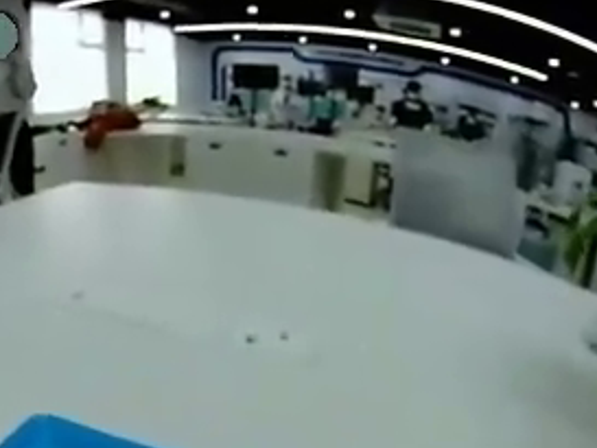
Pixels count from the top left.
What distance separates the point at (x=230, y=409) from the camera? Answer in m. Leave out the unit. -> 0.31
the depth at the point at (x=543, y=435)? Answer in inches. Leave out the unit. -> 13
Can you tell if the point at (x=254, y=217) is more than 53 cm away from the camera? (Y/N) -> Y.
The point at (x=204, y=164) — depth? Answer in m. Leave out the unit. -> 2.65
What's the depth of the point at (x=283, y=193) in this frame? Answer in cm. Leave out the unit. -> 258
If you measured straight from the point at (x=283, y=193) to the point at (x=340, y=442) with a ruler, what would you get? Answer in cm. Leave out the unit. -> 231
